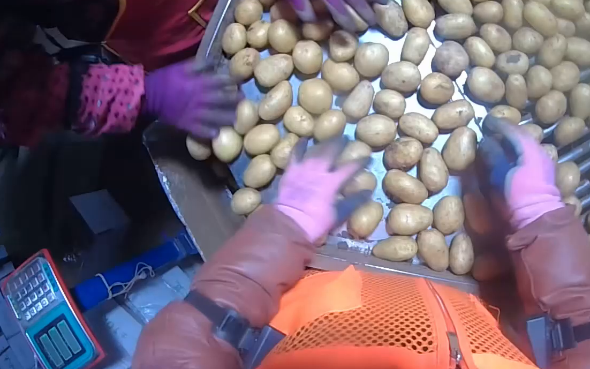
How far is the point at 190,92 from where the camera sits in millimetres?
504

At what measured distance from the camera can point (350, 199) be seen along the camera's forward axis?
1.587 feet

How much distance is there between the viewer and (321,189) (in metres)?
0.461

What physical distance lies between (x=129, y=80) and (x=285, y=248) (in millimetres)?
343

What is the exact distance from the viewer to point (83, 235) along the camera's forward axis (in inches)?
50.82

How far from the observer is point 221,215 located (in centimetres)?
83.8

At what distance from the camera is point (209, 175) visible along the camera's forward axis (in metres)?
0.826

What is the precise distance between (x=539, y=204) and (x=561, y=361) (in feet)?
0.598

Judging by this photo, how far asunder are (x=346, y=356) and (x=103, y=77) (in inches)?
18.76

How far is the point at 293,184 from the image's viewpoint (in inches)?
18.58

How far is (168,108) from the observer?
0.509m

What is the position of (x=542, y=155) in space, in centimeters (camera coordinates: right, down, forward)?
(28.2, -4.1, 30.3)

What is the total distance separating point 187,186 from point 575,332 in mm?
789

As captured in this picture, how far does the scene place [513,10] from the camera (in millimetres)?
391

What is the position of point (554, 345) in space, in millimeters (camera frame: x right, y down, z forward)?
(268, 170, 235)

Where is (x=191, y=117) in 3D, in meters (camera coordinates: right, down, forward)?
(-0.173, -0.110, 0.517)
